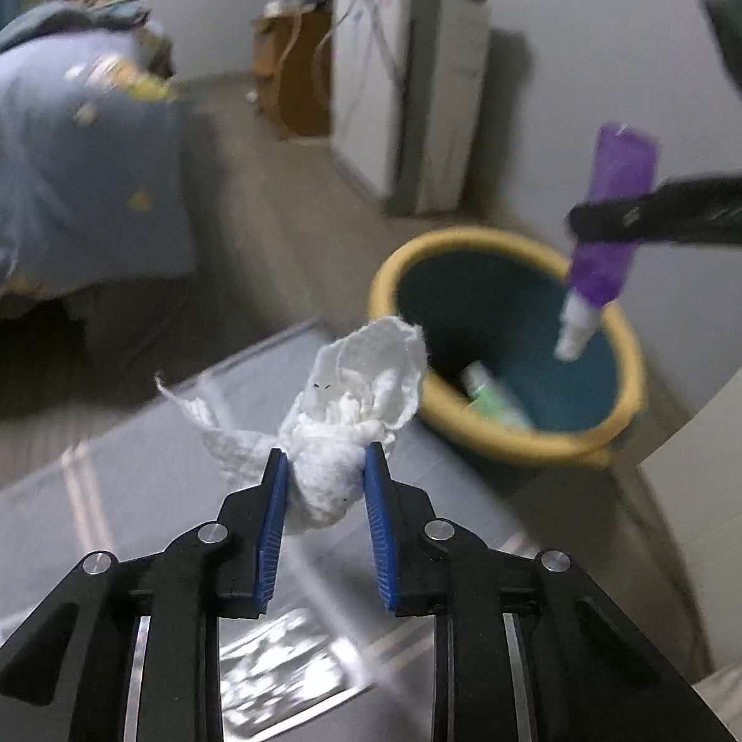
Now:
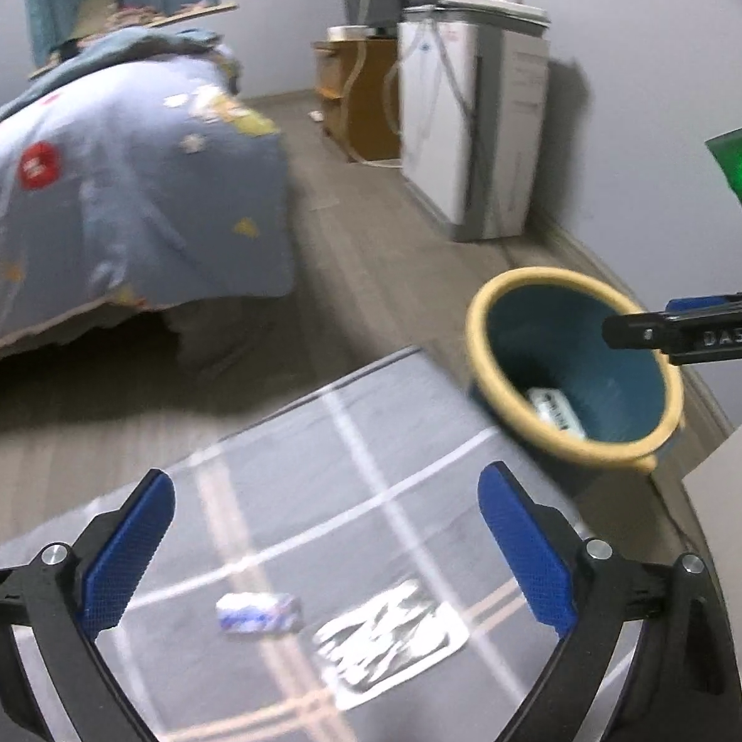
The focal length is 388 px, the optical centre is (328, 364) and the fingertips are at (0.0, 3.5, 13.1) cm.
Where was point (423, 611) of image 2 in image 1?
[313, 647]
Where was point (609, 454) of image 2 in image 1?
[551, 445]
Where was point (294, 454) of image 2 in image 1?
[165, 452]
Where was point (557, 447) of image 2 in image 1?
[481, 437]
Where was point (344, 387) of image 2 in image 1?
[227, 370]
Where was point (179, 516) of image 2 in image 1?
[48, 526]
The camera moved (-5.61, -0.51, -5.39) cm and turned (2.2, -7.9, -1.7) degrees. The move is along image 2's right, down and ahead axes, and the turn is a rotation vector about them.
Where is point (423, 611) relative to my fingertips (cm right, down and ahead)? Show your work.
Same point in image 1: (313, 647)
Lens distortion: too large to triangulate
Depth by eye ≈ 22.8 cm
Right of the camera ≈ 6.7 cm
Down from the camera ≈ 17.6 cm
From the fingertips = (right, down, depth) - fingertips = (6.7, 17.6, 22.8) - (0.0, 3.5, 13.1) = (6.7, 14.1, 9.7) cm
Between the fingers? no
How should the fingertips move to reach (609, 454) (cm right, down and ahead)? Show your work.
Same point in image 1: (551, 445)
Lens distortion: too large to triangulate
Depth by eye ≈ 25.0 cm
Right of the camera ≈ 23.1 cm
Down from the camera ≈ 7.4 cm
From the fingertips = (right, down, depth) - fingertips = (23.1, 7.4, 25.0) - (0.0, 3.5, 13.1) = (23.1, 3.9, 11.9) cm
Between the fingers? no
